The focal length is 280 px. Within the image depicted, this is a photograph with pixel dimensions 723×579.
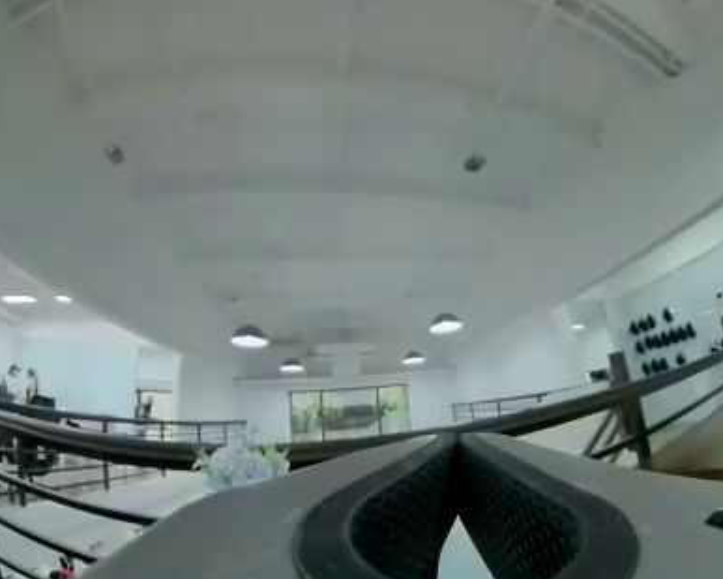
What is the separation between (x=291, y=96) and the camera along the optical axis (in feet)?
7.696

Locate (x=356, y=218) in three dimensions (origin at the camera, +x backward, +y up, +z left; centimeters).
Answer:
(-377.7, 94.1, 8.0)

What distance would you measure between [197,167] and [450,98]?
273.4cm

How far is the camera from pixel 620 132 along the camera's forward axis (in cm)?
209.3

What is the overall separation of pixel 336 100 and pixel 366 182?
3.512ft

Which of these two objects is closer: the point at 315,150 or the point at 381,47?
the point at 381,47

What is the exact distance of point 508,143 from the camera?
8.582 ft

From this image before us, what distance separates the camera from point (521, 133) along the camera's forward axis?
2.477 metres

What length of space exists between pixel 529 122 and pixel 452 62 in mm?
1070

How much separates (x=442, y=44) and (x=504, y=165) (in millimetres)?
1632

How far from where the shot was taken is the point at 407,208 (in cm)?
362.3

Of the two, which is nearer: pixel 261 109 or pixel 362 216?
pixel 261 109

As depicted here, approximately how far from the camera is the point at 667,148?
1.594 m

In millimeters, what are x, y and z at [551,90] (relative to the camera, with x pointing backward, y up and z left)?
(-1968, 1965, -1673)

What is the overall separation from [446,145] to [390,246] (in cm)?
186.3

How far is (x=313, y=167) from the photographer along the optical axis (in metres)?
3.098

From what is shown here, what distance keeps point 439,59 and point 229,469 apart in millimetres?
2782

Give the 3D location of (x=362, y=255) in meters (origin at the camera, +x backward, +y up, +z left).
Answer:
(-4.440, 0.521, -0.006)

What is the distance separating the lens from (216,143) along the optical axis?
9.041ft

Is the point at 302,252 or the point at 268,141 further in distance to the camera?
the point at 302,252

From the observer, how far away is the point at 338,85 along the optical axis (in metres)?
2.244
